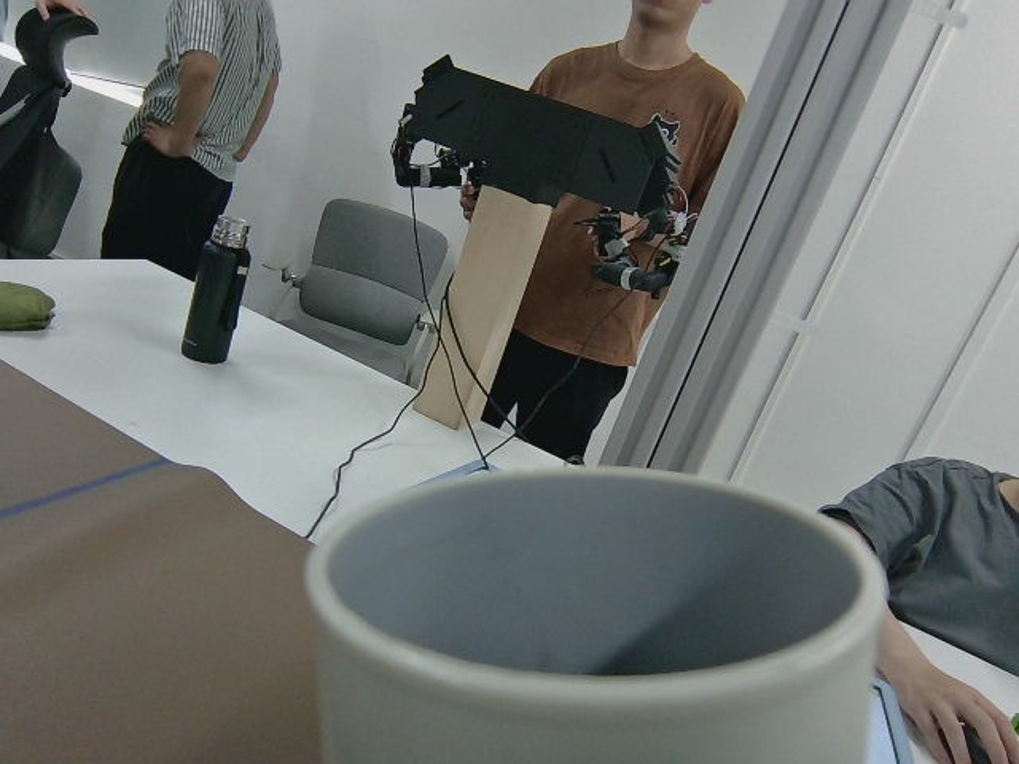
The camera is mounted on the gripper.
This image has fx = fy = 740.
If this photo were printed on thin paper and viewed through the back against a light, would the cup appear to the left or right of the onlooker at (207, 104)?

Left

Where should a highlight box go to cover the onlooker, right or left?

Left

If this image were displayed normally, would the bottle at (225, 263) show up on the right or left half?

Left

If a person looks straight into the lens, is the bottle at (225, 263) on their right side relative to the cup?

Yes

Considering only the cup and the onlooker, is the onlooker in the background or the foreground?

The background

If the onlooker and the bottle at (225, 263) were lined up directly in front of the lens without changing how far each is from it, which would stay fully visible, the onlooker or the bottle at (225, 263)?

The bottle

